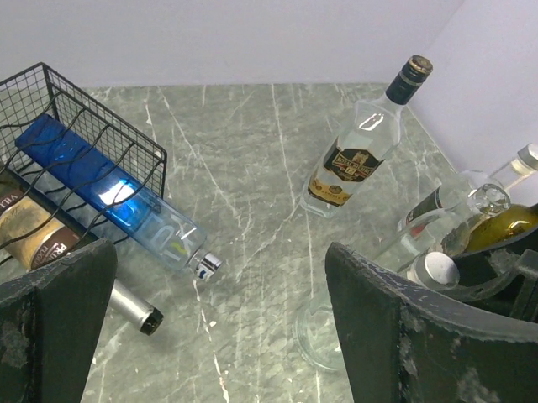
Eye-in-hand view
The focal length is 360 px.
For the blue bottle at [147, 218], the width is 5.7 cm.
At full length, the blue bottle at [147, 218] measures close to 31.0 cm.
